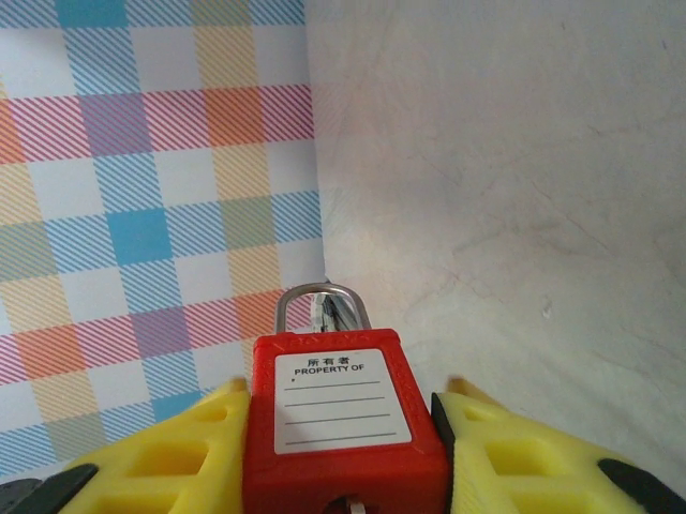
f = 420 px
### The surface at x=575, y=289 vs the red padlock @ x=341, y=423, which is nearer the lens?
Should be the red padlock @ x=341, y=423.

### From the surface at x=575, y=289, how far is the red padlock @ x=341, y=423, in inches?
Roughly 6.5 inches.

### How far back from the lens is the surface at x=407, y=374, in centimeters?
9.6 centimeters or so.

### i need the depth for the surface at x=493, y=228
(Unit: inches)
That's 10.1 inches.

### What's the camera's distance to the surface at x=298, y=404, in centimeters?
The surface at x=298, y=404 sits about 8.8 centimeters away.

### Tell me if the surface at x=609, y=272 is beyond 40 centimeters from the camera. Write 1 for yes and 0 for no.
0

